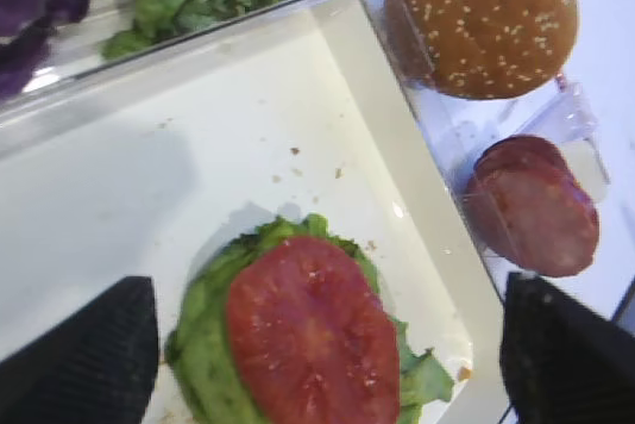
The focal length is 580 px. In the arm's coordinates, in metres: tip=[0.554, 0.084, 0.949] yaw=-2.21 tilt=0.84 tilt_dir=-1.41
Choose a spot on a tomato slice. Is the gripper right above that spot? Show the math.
Tomato slice: pixel (310, 332)
Spot straight below the gripper: (132, 307)
Gap right in the image ≈ 0.051 m
Gap up in the image ≈ -0.010 m
Image right, in the arm's axes = (cos(yaw), sin(yaw)) = (cos(-2.21), sin(-2.21)) = (-0.597, -0.803)
Image up, in the arm's axes = (-sin(yaw), cos(yaw)) = (0.803, -0.597)
Move = gap right × image right + gap up × image up = 0.051 × (-0.597, -0.803) + (-0.010) × (0.803, -0.597) = (-0.038, -0.035) m
Target = tip + move = (0.554, 0.084) + (-0.038, -0.035) = (0.516, 0.049) m
Distance to move = √((-0.038)² + (-0.035)²) = 0.052 m
Lined up (within 0.02 m)? 0.052 ≥ 0.02, so no
